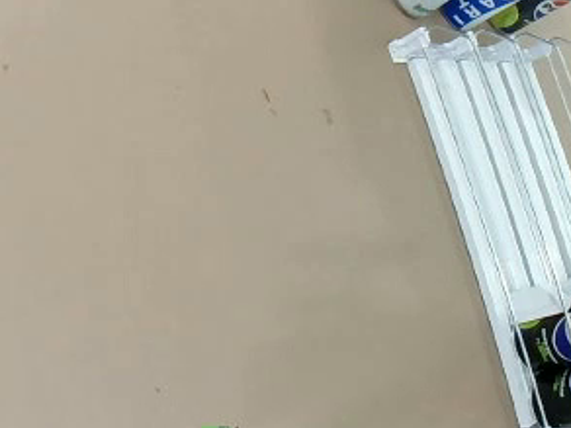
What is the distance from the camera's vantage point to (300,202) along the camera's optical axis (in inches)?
19.66

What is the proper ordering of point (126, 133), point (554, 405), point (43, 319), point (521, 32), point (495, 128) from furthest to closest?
point (521, 32)
point (495, 128)
point (554, 405)
point (126, 133)
point (43, 319)

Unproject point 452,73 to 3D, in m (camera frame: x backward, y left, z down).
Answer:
(-0.650, -0.158, -0.134)

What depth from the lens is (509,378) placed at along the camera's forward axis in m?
0.58

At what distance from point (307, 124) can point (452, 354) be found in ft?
0.71

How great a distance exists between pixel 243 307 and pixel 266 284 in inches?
0.99

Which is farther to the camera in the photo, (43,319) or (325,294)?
(325,294)

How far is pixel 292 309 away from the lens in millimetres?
471

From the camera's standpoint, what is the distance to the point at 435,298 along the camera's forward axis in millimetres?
556

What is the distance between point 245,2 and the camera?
52.1 cm

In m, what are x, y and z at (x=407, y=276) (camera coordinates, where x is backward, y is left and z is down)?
(-0.544, -0.095, 0.049)

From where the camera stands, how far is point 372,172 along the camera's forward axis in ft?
1.81

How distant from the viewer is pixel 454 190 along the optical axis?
1.982 feet

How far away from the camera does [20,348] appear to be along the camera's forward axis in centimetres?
35.6

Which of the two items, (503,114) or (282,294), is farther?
(503,114)

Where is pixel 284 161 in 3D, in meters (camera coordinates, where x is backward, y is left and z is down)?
(-0.501, 0.001, -0.037)

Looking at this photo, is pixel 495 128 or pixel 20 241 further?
pixel 495 128

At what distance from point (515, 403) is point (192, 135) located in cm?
35.9

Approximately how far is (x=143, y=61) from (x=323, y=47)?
16.6 centimetres

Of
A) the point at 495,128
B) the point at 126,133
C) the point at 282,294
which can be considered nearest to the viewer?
the point at 126,133

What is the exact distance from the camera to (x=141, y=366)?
394mm

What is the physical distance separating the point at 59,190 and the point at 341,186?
218 millimetres

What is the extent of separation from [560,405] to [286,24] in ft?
1.28
